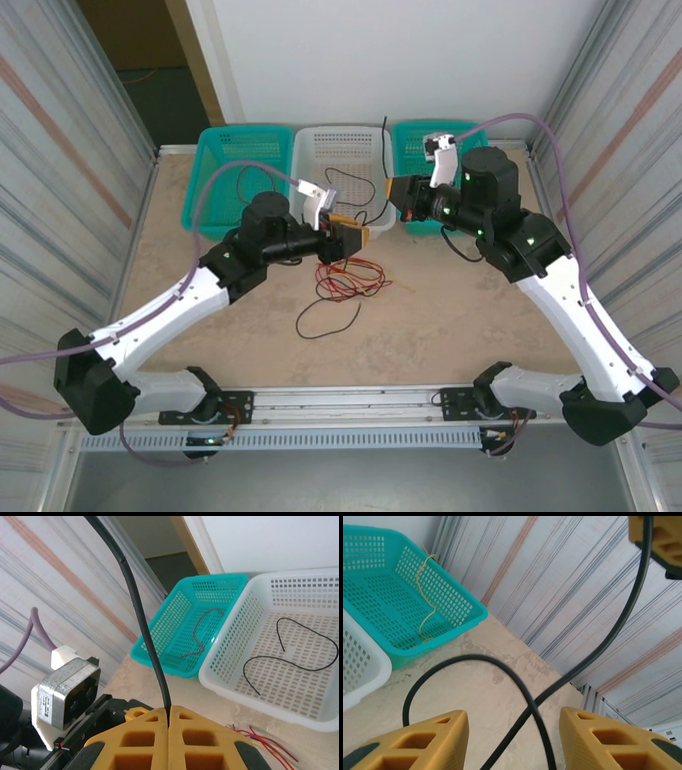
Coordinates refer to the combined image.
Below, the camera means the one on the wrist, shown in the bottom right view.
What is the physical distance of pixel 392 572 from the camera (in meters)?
0.571

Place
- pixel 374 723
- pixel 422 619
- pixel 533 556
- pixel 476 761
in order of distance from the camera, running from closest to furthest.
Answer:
pixel 374 723 → pixel 476 761 → pixel 422 619 → pixel 533 556

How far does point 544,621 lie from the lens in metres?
0.704

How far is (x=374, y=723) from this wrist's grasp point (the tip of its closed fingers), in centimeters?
33.2

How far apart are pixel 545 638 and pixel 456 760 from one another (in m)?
0.668

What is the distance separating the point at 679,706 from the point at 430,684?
2.320 feet

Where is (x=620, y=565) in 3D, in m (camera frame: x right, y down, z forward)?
(0.296, -0.204, 0.548)

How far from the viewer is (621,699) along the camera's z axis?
0.689 meters

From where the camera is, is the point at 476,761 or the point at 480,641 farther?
the point at 480,641

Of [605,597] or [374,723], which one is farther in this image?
[605,597]

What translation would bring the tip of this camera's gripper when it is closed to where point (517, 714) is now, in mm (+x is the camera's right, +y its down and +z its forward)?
(16, 136, 389)

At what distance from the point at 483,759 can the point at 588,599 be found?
0.506 meters

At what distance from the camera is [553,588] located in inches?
25.59

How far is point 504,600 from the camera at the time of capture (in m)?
0.742

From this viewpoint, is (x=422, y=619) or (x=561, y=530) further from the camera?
(x=561, y=530)

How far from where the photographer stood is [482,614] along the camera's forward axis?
19.29 inches

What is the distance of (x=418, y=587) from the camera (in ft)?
1.840

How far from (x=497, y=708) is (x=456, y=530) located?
61.9 cm

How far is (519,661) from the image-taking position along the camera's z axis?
0.616 m

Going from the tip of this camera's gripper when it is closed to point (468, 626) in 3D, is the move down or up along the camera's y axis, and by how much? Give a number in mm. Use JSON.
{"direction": "up", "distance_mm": 65}

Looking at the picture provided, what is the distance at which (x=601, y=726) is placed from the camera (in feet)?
0.234

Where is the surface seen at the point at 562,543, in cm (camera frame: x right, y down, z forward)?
(15.0, -28.3, 59.0)

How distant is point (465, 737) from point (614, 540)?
0.614m

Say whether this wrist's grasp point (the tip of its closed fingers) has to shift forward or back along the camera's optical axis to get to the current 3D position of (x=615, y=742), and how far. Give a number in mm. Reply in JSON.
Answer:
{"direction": "back", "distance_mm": 22}

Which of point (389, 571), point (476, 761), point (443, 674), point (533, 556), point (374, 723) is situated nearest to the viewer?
point (374, 723)

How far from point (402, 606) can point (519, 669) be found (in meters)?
0.349

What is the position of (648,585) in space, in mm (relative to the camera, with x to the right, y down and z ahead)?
(362, -149, 538)
